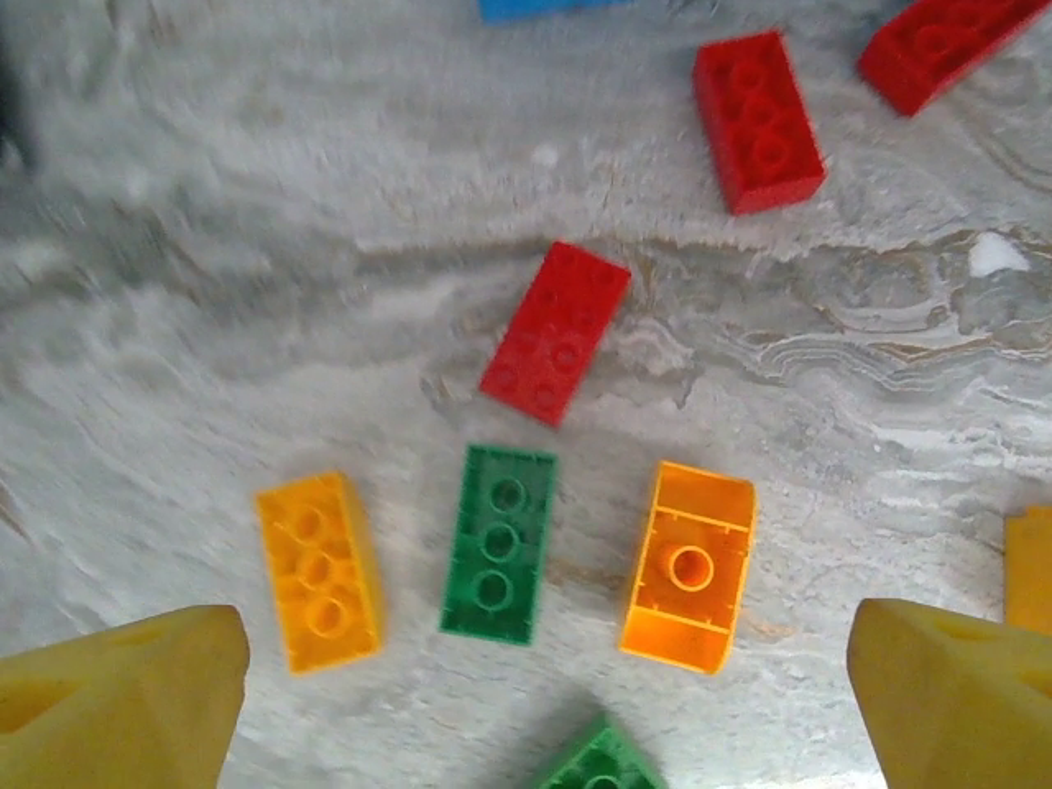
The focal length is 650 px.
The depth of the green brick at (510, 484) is 0.225 m.
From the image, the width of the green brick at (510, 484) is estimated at 0.031 m.
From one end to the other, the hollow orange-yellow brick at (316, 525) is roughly 0.063 m.
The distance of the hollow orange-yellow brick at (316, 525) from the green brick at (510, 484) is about 0.070 m.
